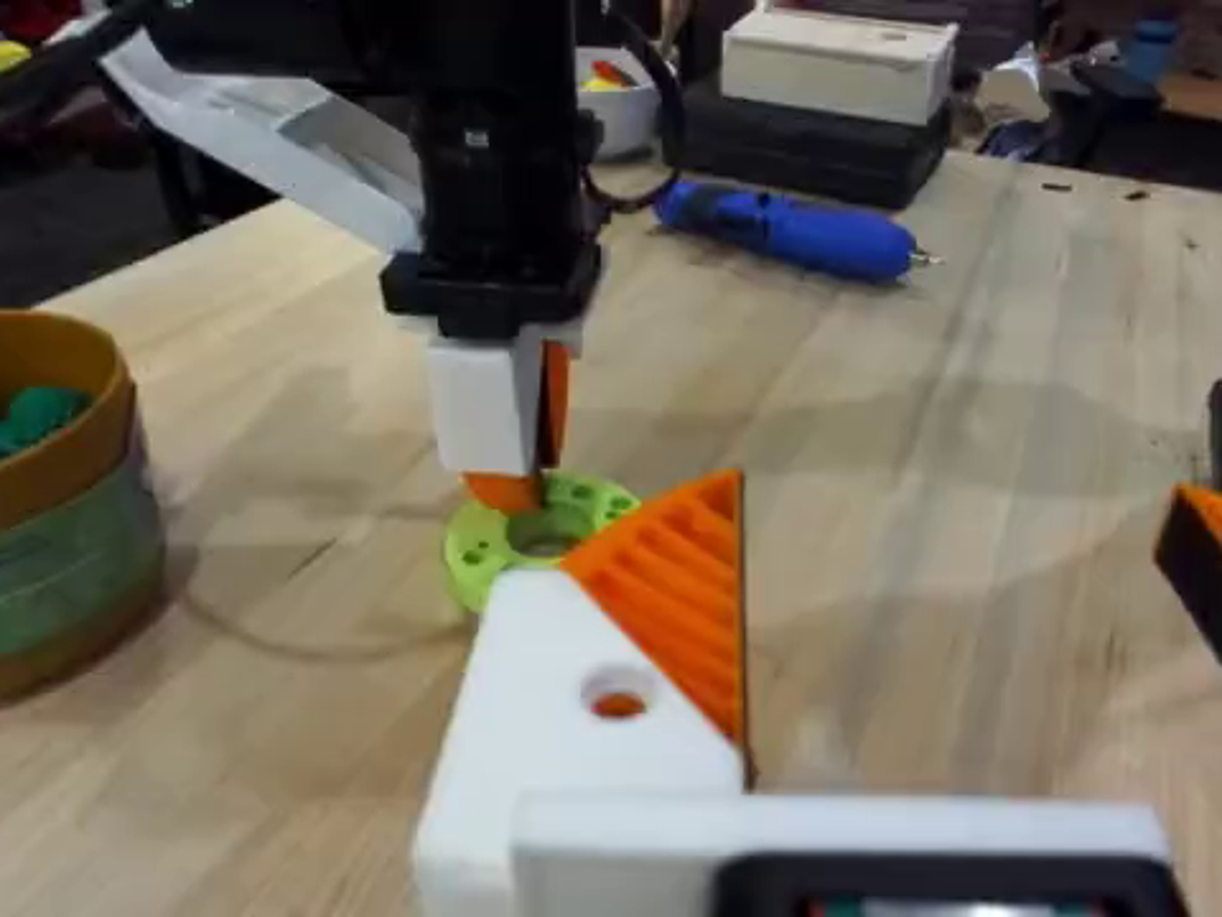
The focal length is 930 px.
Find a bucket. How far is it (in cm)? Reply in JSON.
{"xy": [31, 513], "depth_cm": 30.9}
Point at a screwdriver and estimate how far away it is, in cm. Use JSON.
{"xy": [782, 233], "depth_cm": 66.8}
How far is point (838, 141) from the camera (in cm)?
76.7
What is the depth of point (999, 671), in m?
0.38
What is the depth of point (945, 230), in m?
0.76
